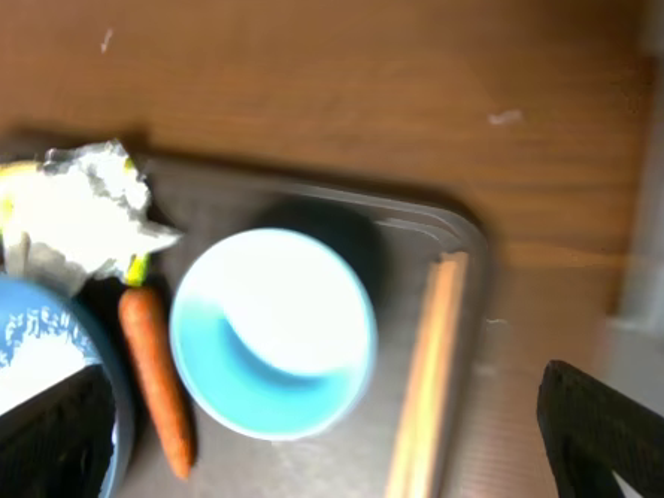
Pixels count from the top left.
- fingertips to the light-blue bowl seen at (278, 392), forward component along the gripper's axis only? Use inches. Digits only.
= 6.5
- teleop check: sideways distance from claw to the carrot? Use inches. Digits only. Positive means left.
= +4.6
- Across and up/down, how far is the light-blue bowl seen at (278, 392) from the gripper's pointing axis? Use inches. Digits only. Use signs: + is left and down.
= [+1.0, +6.1]
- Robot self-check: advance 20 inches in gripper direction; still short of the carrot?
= No
